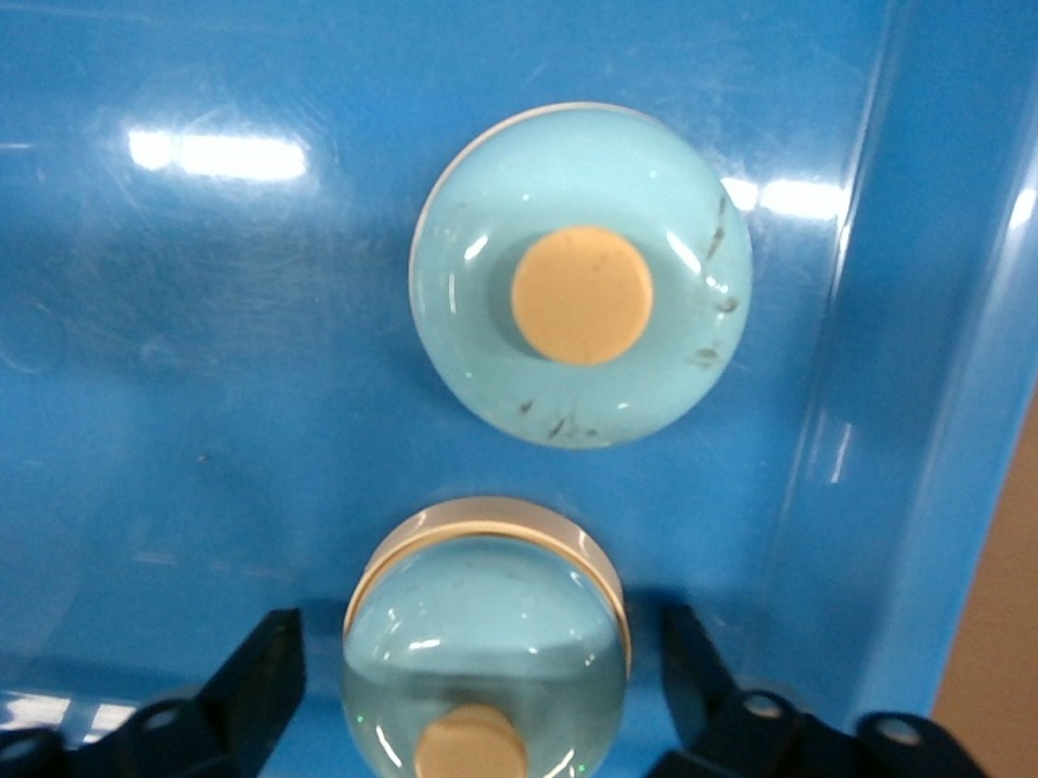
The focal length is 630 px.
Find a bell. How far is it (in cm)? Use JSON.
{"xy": [579, 276], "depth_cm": 8.8}
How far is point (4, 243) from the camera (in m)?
0.134
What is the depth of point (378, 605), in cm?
12.3
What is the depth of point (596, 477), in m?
0.141
